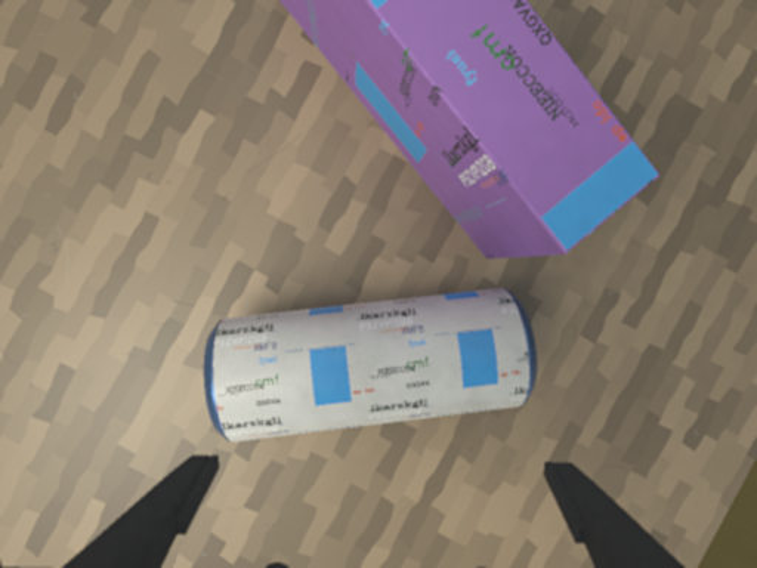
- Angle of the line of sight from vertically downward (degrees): 4
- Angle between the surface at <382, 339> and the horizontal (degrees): 30
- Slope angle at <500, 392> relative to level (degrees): 34
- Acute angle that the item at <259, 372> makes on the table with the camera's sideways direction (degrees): 6
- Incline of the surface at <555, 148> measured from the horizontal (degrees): 0
